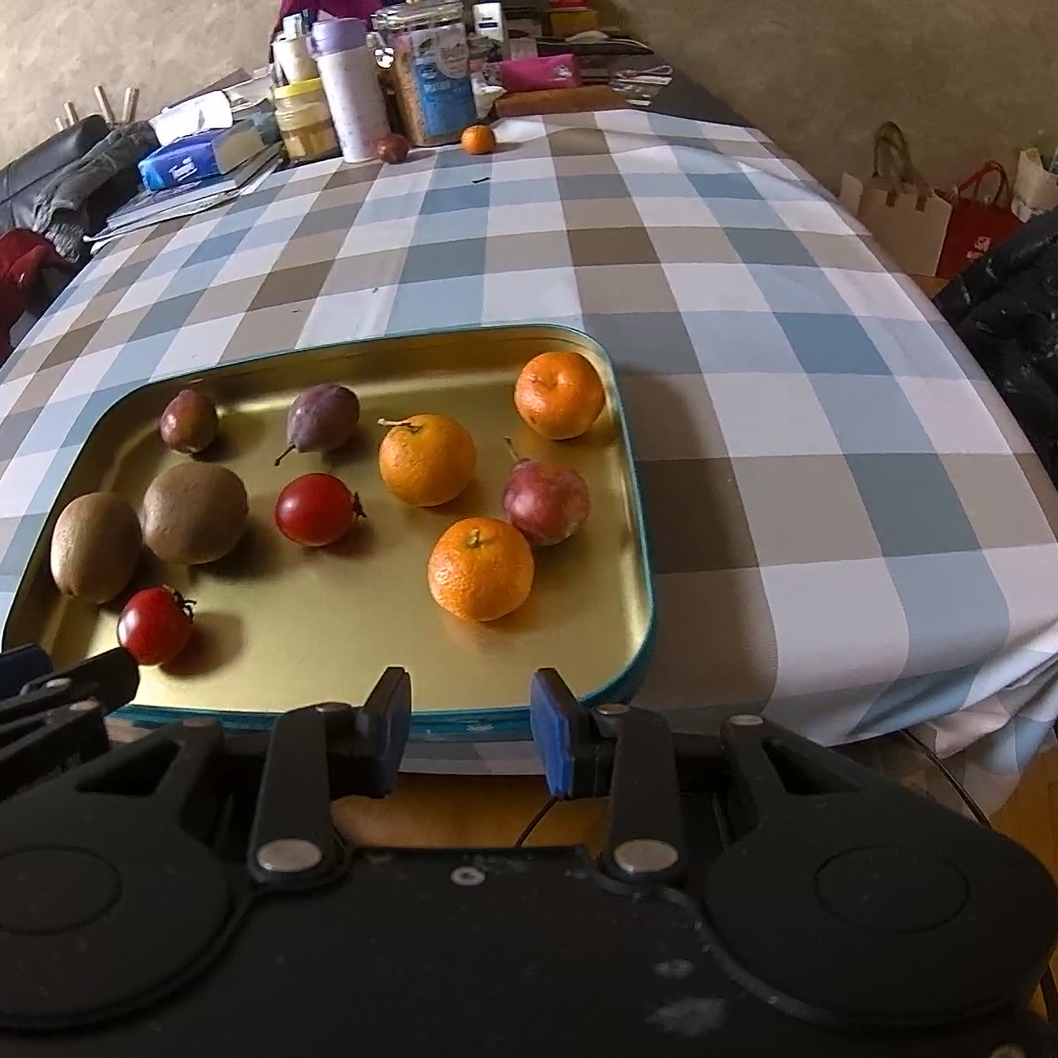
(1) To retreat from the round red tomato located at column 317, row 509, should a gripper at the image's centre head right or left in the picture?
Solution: Right.
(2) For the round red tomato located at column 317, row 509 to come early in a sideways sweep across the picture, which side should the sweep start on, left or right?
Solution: Left.
